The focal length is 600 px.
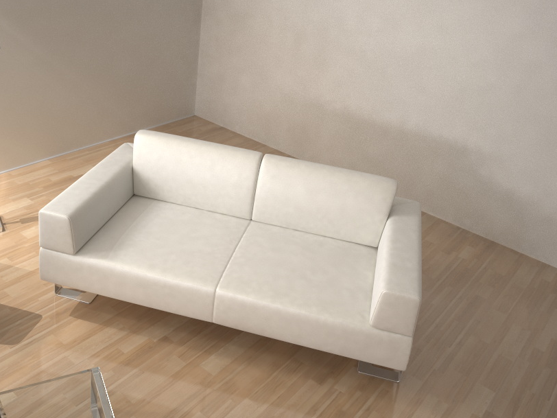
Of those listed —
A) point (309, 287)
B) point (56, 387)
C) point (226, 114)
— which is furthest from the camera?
point (226, 114)

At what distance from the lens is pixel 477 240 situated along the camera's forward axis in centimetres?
421

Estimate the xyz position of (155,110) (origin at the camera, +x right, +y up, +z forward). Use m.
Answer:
(-1.08, 0.86, 5.19)

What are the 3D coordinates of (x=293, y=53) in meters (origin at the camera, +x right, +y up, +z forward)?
(0.12, 1.23, 4.70)

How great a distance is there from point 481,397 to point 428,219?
1.61 metres

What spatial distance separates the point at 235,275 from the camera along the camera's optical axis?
2.89m

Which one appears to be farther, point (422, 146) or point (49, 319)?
point (422, 146)

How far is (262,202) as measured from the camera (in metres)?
3.26

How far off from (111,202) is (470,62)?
2.42 m

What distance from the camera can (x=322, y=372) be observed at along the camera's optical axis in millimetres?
2993

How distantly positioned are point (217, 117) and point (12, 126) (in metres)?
1.85

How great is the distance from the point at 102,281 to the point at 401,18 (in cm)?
261

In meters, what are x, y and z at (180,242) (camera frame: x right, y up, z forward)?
(-0.48, -0.16, 3.05)

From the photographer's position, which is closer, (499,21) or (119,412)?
(119,412)

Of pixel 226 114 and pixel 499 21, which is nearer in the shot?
pixel 499 21

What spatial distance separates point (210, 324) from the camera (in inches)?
125

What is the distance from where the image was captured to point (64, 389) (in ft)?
7.90

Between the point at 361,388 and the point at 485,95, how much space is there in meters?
2.06

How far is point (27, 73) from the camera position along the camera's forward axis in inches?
160

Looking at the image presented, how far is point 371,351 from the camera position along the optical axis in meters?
2.76

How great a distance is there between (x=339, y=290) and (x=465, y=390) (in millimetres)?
762

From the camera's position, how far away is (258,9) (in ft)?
15.6

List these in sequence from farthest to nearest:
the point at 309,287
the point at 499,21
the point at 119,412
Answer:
the point at 499,21 > the point at 309,287 > the point at 119,412
